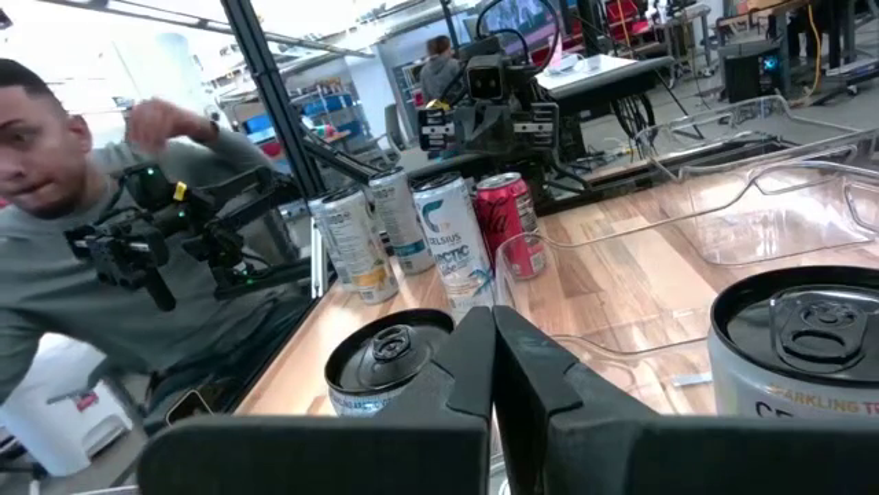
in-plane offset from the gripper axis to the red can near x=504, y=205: Right by 56 millimeters / down by 76 millimeters.
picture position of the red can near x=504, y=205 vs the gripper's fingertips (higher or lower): Higher.
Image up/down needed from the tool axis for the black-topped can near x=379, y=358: Down.
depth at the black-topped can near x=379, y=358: 169 millimeters.
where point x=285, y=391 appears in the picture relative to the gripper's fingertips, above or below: Below.
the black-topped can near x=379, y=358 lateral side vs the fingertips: Left.
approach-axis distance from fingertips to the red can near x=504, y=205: 407 millimeters.
